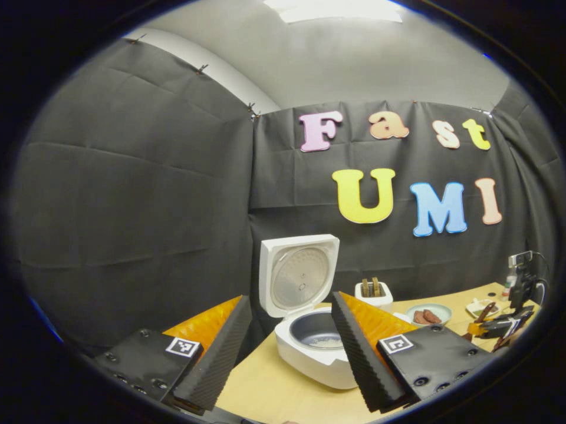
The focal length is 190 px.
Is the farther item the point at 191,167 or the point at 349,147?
the point at 349,147

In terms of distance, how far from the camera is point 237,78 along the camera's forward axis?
2.036m

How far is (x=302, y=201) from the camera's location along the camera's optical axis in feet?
3.475

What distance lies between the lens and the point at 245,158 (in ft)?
3.955

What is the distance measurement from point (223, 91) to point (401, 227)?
1.456 meters

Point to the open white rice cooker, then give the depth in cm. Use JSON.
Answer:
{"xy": [305, 318], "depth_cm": 46.9}

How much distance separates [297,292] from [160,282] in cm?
54.2

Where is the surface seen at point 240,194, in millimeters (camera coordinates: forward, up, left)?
(1125, 121, 262)

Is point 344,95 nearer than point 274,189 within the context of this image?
No

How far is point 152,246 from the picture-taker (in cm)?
58.7

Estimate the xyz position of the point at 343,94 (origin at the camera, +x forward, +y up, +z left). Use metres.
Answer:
(2.307, 2.106, -0.929)

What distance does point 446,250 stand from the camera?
0.687 metres

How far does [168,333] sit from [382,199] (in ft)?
3.293

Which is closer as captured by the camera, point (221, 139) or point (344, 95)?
point (221, 139)

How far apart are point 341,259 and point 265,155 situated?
0.892 meters

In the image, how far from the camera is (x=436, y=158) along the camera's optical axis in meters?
0.768

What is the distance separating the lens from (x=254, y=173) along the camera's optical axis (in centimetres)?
122.3

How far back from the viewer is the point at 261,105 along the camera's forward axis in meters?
2.544
